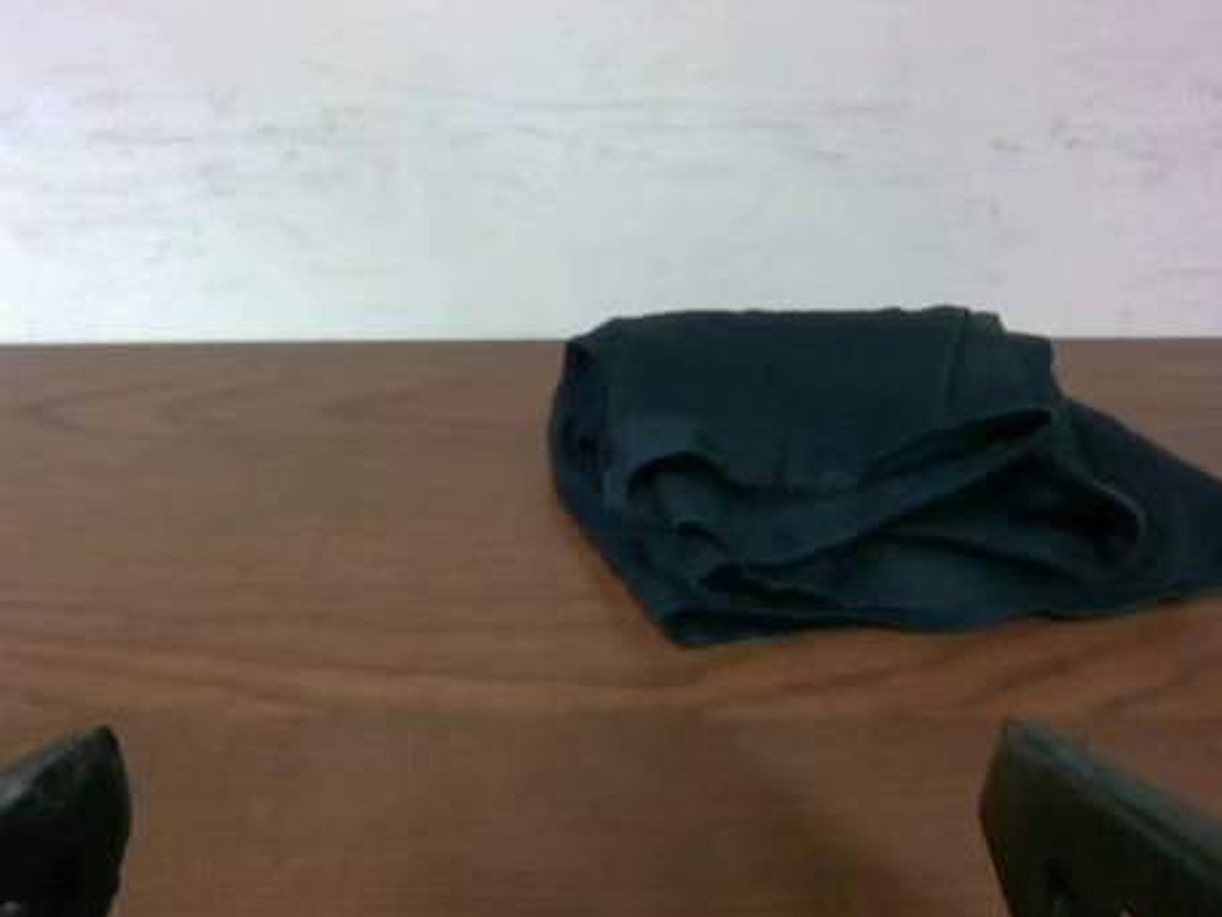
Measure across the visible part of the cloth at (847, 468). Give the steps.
Actual size ≈ 28.6 cm
Opposite edges: (557, 487), (1159, 449)
Size in the image = sqrt((1159 - 557)^2 + (487 - 449)^2) = 603 px
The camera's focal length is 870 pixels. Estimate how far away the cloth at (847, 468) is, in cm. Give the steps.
Distance from the camera = focal length * actual size / size in the image = 870 * 28.6 / 603 = 41.3 cm
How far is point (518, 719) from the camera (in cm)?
31.8
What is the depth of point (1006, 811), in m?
0.090
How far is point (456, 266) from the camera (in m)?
0.588
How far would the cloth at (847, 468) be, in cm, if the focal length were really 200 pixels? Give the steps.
Distance from the camera = focal length * actual size / size in the image = 200 * 28.6 / 603 = 9.5 cm
